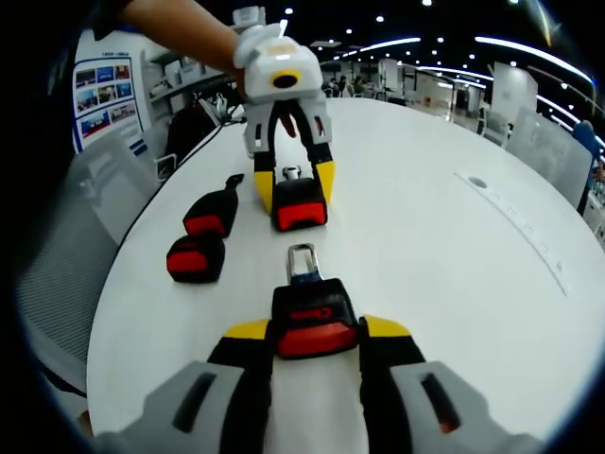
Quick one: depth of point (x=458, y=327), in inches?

4.2 in

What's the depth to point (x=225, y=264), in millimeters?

173 mm

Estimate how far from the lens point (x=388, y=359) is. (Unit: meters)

0.061 m

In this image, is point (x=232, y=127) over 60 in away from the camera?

No

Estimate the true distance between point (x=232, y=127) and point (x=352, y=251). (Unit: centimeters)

80.4 cm

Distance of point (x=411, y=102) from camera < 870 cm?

Yes

